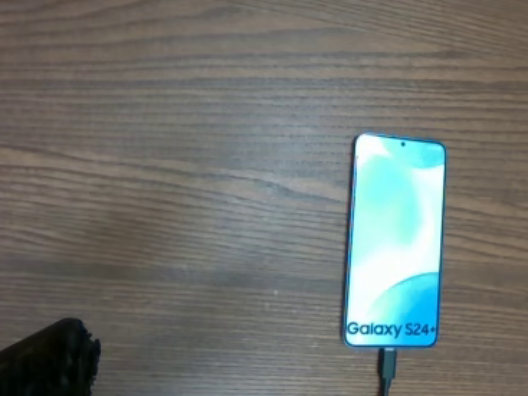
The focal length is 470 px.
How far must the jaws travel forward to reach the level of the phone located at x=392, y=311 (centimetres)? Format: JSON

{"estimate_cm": 19.8}

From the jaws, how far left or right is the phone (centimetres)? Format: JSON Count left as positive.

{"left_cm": -5.3}

